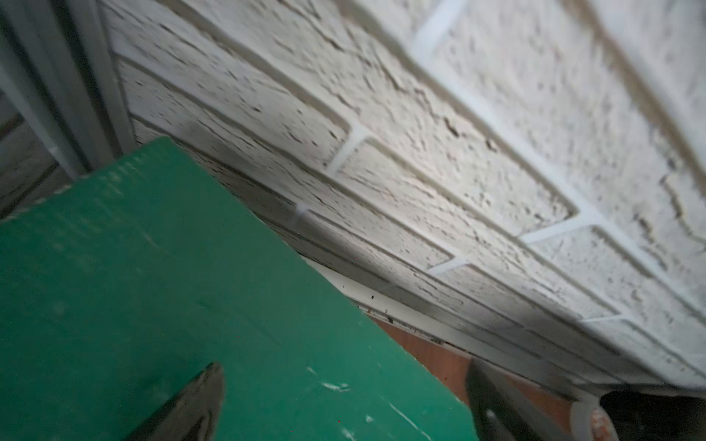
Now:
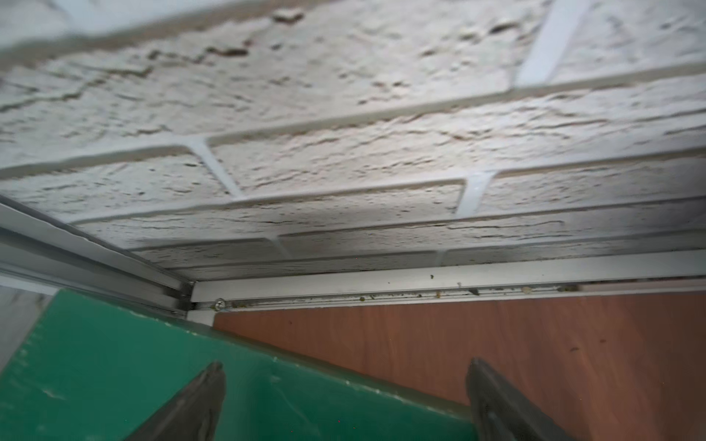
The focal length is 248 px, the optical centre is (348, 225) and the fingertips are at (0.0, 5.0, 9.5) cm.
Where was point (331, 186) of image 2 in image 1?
[392, 212]
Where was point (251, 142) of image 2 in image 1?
[391, 160]
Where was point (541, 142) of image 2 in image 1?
[499, 263]
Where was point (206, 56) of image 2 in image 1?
[440, 118]
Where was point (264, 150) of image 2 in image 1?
[391, 169]
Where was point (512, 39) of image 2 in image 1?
[536, 222]
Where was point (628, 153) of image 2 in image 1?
[515, 289]
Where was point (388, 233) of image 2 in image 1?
[380, 256]
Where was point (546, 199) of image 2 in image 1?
[470, 288]
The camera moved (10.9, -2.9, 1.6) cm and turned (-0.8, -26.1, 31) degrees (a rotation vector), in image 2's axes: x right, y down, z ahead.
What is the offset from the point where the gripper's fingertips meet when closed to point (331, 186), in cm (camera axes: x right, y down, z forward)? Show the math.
Match in image 1: (392, 212)
Lens distortion: small
Corrected for the turn = (392, 212) rotated by (0.8, 26.1, -31) degrees = (504, 146)
Parallax in x = 504 - 331 = 173 px
Pixels from centre = 504 - 348 = 156 px
Depth = (focal length * move right - pixels from centre * move ahead) / parallax = (248 * 10.9 - 156 * 1.6) / 173 = (2703.2 - 249.6) / 173 = 2453.6 / 173 = 14.2 cm
Right of the camera = (x - centre x) * depth / focal length = (331 - 348) * 14.2 / 248 = -1.0 cm
Down from the camera = (y - centre y) * depth / focal length = (186 - 225) * 14.2 / 248 = -2.2 cm
From the fingertips = (right, down, depth) - fingertips = (-1.0, -2.2, 14.2) - (0.0, 5.0, 9.5) = (-1.0, -7.2, 4.7) cm
Between the fingers? no
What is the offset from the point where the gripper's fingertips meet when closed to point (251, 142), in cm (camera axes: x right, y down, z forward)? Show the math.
Match in image 1: (391, 160)
Lens distortion: small
Corrected for the turn = (391, 160) rotated by (0.8, 26.1, -31) degrees = (469, 97)
Parallax in x = 469 - 251 = 218 px
Pixels from centre = 469 - 348 = 121 px
Depth = (focal length * move right - pixels from centre * move ahead) / parallax = (248 * 10.9 - 121 * 1.6) / 218 = (2703.2 - 193.6) / 218 = 2509.6 / 218 = 11.5 cm
Right of the camera ~ -4.5 cm
Down from the camera ~ -3.6 cm
From the fingertips = (right, down, depth) - fingertips = (-4.5, -3.6, 11.5) - (0.0, 5.0, 9.5) = (-4.5, -8.6, 2.0) cm
Between the fingers? no
